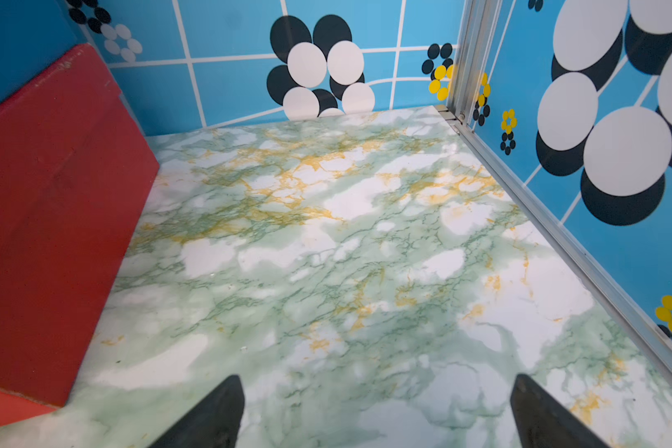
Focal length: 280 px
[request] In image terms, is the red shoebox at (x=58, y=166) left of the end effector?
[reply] yes
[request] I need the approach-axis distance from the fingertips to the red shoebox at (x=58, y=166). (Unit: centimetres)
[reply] 11.9
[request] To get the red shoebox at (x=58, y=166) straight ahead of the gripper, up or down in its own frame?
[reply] up
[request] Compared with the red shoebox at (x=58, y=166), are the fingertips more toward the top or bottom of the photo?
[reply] bottom
